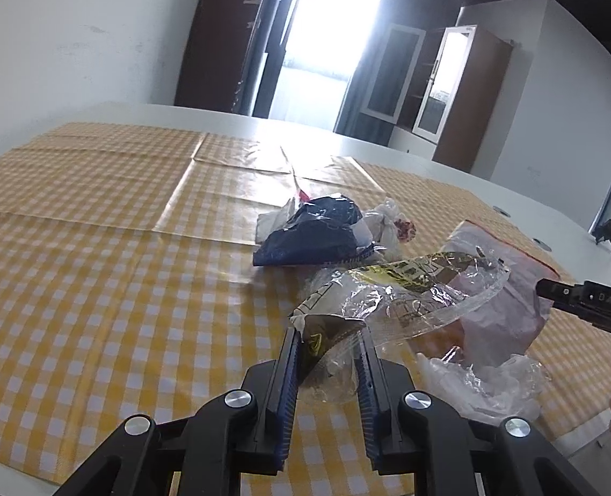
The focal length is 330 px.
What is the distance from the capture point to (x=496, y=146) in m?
2.255

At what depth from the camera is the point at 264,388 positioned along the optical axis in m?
0.087

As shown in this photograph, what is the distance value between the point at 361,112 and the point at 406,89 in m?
0.568

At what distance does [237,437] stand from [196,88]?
2573 millimetres

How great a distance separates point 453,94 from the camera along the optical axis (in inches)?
87.99

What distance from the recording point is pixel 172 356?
0.199m

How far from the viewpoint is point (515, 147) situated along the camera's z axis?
216.5 centimetres

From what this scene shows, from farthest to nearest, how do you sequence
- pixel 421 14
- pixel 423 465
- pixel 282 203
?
pixel 421 14 > pixel 282 203 > pixel 423 465

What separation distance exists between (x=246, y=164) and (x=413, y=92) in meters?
2.961

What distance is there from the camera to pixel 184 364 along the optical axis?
0.645 feet

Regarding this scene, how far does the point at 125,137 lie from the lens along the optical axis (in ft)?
1.980

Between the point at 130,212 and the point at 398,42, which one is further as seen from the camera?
the point at 398,42

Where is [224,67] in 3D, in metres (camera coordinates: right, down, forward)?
(-0.611, -1.325, 2.119)

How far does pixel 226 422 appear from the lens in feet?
0.227

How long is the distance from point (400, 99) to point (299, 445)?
136.33 inches

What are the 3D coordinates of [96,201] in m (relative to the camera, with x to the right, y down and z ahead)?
(-0.263, -0.061, 0.352)

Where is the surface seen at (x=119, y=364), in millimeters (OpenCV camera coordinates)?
(-122, 74, 179)

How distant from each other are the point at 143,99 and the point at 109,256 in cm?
166.0

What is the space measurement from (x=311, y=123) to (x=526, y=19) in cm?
258.1

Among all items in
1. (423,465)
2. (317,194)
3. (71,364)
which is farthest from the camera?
(317,194)

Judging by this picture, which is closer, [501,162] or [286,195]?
[286,195]

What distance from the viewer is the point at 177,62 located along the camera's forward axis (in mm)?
1933
